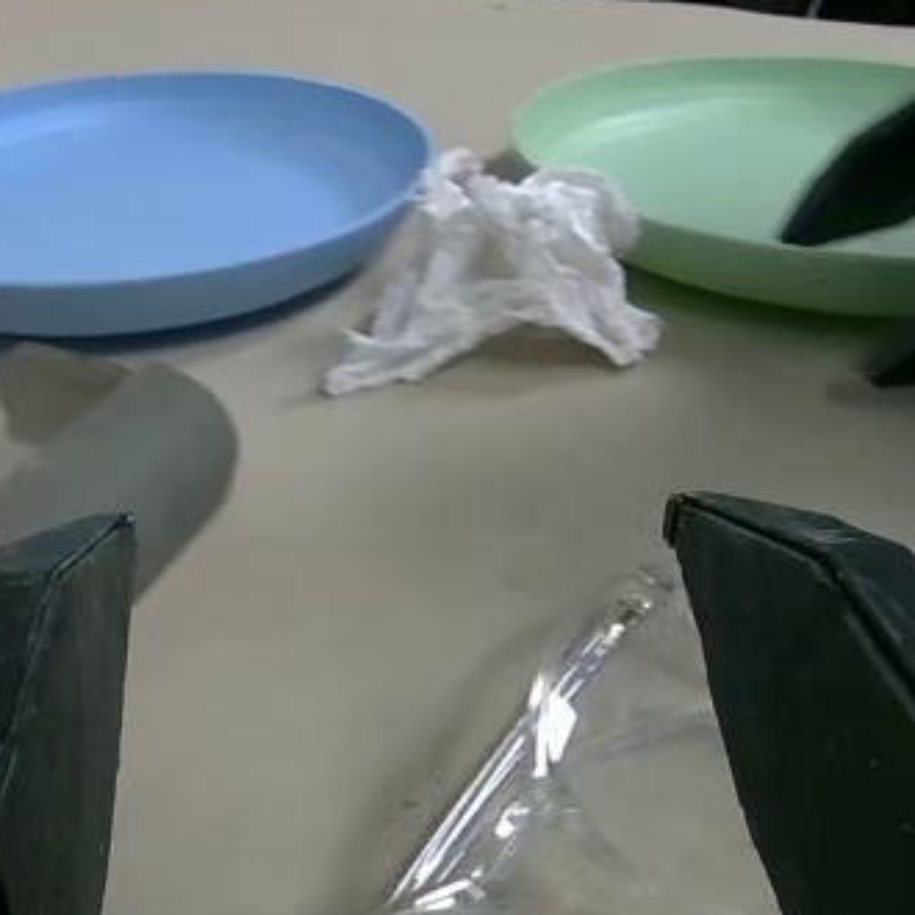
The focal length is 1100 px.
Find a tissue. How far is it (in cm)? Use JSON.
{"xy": [511, 256], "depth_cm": 26.4}
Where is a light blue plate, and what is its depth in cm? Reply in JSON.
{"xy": [298, 178], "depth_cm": 37.5}
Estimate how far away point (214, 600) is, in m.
0.20
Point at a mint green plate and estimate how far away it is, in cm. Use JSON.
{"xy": [655, 126], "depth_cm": 40.5}
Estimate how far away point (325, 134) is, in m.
0.40
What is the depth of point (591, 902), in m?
0.15
